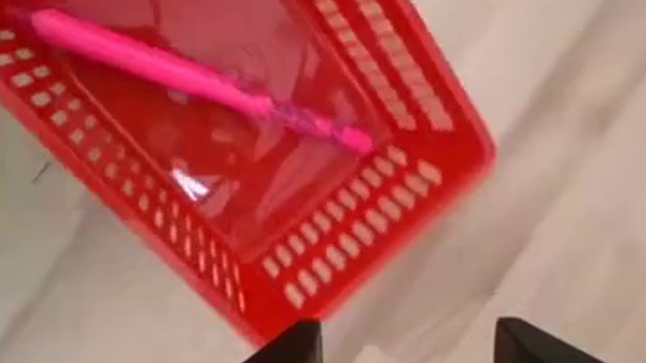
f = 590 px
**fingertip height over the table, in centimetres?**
~15.0 cm

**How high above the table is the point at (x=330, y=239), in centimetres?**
~2.8 cm

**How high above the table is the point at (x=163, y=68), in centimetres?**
~1.7 cm

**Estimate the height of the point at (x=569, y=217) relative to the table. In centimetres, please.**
~0.0 cm

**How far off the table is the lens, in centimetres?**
~23.8 cm

